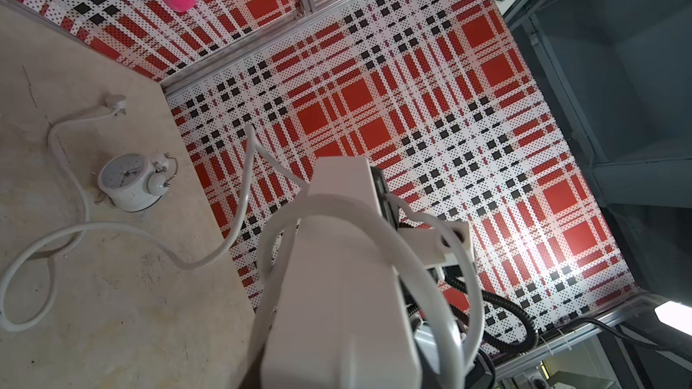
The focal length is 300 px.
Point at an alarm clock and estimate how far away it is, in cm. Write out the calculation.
Pixel: (133, 180)
Opposite edges: (120, 155), (160, 197)
Apparent span = sqrt((160 - 120)^2 + (197 - 155)^2) = 58 px
True span ≈ 9.0 cm
Distance = focal length * true span / apparent span = 300 * 9.0 / 58 = 46.6 cm
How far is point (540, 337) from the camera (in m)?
0.780
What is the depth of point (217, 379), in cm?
53.7
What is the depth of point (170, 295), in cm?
51.3
